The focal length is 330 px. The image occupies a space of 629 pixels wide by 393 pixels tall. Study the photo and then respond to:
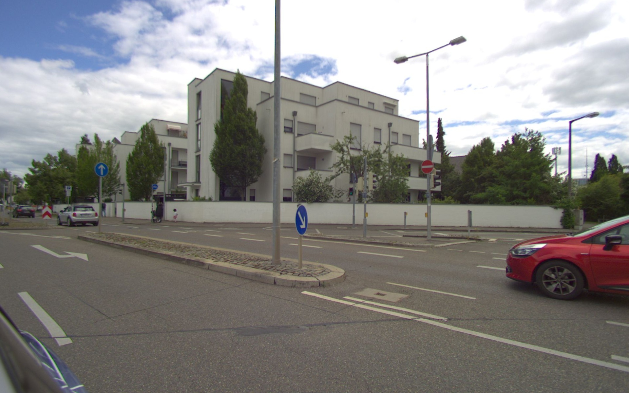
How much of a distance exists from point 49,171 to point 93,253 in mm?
47674

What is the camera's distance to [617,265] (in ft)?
15.7

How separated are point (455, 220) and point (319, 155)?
1215 centimetres

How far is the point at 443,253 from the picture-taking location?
1016cm

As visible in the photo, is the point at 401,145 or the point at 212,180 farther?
the point at 401,145

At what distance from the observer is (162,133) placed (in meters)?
44.0

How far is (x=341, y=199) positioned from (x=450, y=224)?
8638mm

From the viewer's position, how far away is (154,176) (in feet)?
122

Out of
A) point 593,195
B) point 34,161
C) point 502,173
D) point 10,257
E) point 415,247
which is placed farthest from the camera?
point 34,161

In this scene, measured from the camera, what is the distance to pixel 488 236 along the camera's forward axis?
17.6m

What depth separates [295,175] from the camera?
91.1 ft

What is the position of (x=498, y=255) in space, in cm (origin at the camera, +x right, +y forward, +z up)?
(573, 990, -177)

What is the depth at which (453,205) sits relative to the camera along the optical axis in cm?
2356

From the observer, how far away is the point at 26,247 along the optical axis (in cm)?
1086

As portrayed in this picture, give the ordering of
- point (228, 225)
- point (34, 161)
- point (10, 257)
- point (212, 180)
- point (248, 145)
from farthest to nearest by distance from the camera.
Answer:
point (34, 161), point (212, 180), point (248, 145), point (228, 225), point (10, 257)

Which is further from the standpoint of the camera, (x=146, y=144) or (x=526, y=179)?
(x=146, y=144)

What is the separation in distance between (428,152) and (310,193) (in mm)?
16134

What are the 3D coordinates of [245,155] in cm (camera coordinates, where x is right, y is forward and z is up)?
(-485, 2461, 291)

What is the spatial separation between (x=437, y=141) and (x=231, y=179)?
37.1 m

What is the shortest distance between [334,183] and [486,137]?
62.4 ft

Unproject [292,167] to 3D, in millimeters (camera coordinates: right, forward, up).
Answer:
(-1490, 27767, 2336)

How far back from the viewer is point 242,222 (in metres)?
24.4

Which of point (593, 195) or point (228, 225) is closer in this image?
point (228, 225)
